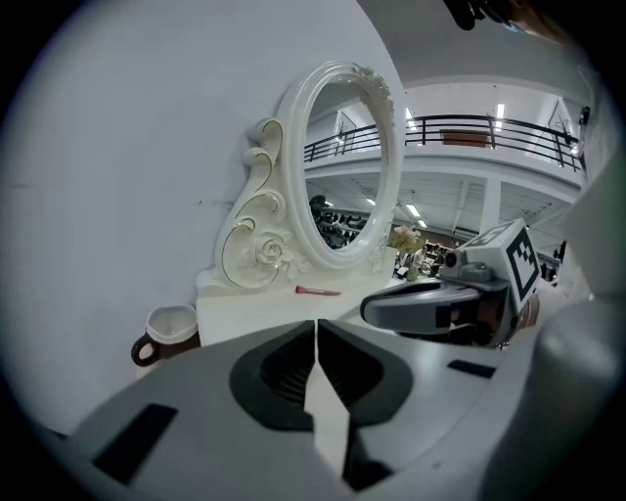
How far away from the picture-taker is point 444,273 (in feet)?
0.451

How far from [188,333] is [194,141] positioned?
0.985 ft

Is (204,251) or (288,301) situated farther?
(288,301)

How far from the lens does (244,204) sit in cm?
22.4

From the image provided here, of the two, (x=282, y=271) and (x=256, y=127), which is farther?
(x=282, y=271)

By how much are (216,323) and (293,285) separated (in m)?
0.195

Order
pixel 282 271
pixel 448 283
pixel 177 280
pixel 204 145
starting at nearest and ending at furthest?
pixel 448 283 < pixel 204 145 < pixel 177 280 < pixel 282 271

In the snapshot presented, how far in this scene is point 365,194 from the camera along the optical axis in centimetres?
419.3

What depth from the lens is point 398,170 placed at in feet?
1.924

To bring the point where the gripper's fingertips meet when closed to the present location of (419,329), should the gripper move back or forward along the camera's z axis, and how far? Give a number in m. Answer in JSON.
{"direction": "back", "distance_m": 0.023}

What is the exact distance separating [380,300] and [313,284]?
0.964ft

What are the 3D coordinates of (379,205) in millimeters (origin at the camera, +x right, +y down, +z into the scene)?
(282, -193, 595)

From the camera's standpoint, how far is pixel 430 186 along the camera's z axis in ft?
8.874

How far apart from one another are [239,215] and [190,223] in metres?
0.088

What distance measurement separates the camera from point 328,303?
1.043 ft

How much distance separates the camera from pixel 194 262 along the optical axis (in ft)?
0.719

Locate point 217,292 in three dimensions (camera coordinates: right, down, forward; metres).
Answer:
(-0.171, 0.074, 0.230)

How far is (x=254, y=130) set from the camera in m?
0.202

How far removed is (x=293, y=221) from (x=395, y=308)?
0.242 metres

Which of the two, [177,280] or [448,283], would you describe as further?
[177,280]

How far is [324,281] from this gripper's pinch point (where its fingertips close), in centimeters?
31.1

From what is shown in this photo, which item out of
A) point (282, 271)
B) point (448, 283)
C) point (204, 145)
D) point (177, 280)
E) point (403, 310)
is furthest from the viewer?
point (282, 271)

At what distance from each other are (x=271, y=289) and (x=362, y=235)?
410mm

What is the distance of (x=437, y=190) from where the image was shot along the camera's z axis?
2747mm

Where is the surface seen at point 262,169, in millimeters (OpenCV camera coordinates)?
(-88, -138, 227)

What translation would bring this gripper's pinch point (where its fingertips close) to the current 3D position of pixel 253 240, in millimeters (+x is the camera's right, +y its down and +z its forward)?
(-115, -72, 142)

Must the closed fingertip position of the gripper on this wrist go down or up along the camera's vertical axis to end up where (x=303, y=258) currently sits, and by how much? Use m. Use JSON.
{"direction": "up", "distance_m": 0.033}
